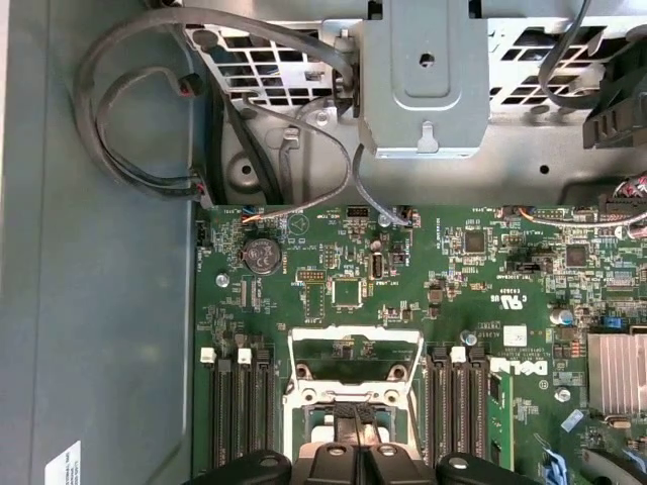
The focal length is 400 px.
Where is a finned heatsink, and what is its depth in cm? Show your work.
Position in the image: (617, 374)
Edge pixels: (617, 333), (617, 414)
Apparent span = 414 - 333 = 81 px
Actual span ~ 4.3 cm
Distance = focal length * actual span / apparent span = 400 * 4.3 / 81 = 21.2 cm
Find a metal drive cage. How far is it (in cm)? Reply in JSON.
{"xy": [425, 82], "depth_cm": 15.3}
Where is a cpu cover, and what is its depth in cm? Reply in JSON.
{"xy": [354, 335], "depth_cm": 22.9}
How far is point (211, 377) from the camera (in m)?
0.226
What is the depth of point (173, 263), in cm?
21.0
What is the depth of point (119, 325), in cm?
15.8
